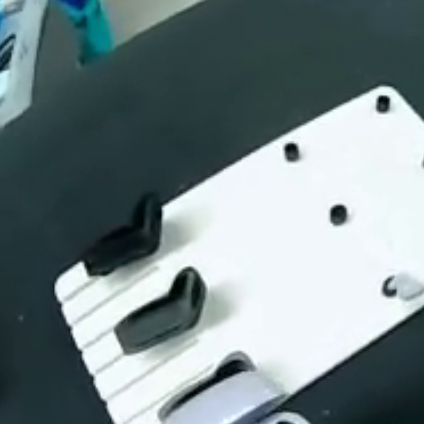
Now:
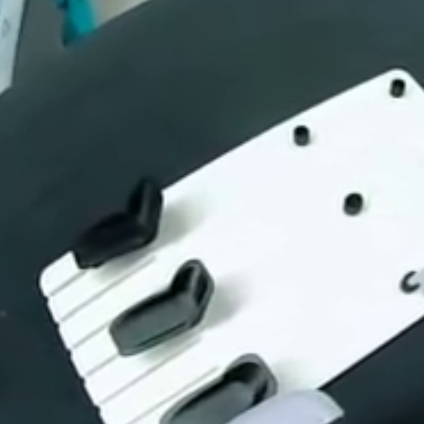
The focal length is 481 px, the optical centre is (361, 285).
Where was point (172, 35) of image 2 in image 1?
[175, 59]
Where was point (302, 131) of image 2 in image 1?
[291, 147]
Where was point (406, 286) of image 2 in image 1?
[387, 290]
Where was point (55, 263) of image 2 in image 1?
[68, 272]
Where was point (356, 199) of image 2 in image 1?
[341, 210]
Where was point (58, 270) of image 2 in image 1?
[70, 278]
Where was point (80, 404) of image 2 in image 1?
[90, 399]
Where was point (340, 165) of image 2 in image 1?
[327, 179]
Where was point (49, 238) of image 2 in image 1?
[61, 249]
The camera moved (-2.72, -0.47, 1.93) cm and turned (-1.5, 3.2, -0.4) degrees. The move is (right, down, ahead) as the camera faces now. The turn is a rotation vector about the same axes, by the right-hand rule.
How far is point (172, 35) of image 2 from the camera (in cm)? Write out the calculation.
In image 1: (175, 59)
Lens distortion: too large to triangulate
Estimated depth ≈ 33.9 cm
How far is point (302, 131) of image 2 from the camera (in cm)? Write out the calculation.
In image 1: (291, 147)
Lens distortion: too large to triangulate
Estimated depth ≈ 30.6 cm
